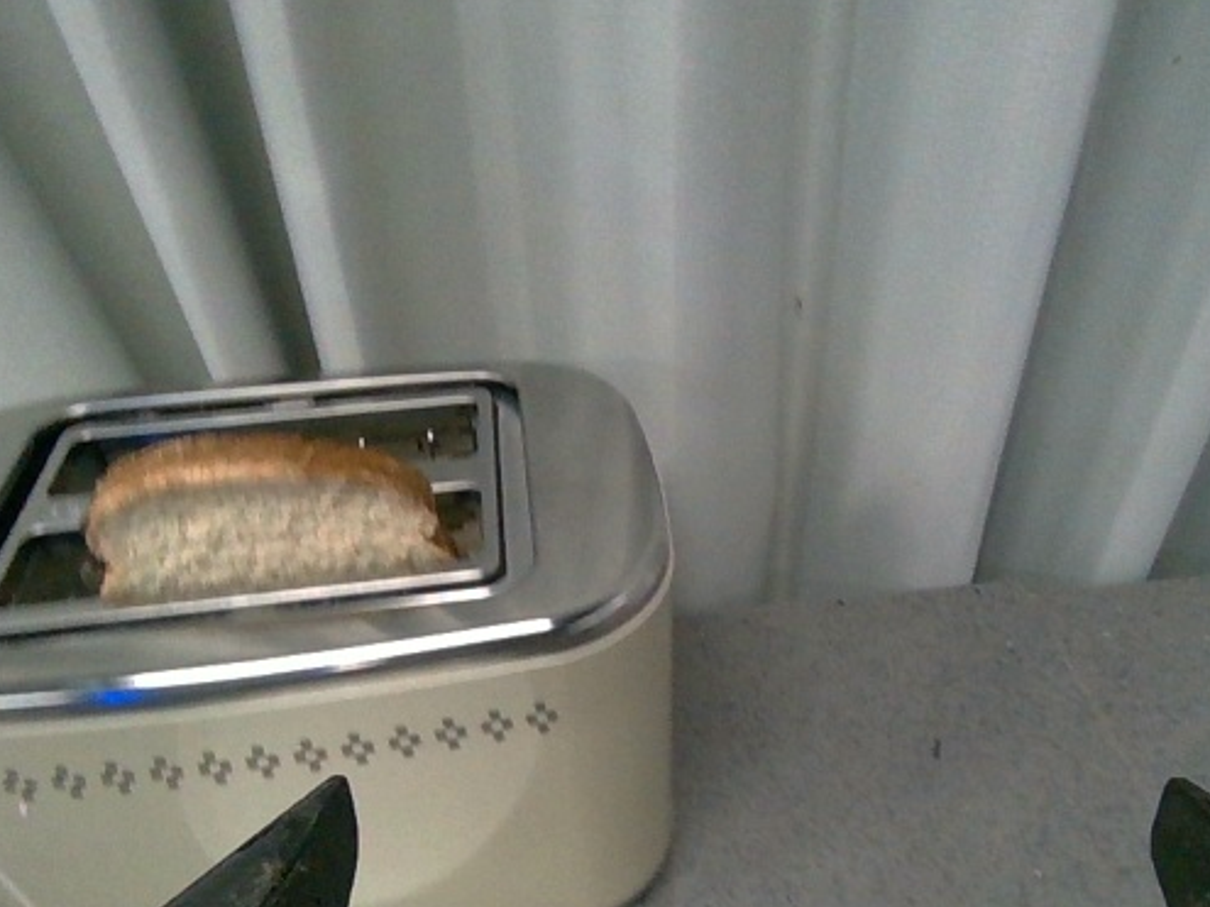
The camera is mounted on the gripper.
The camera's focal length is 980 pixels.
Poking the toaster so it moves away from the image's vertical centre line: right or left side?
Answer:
right
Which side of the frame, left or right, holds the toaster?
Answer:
left
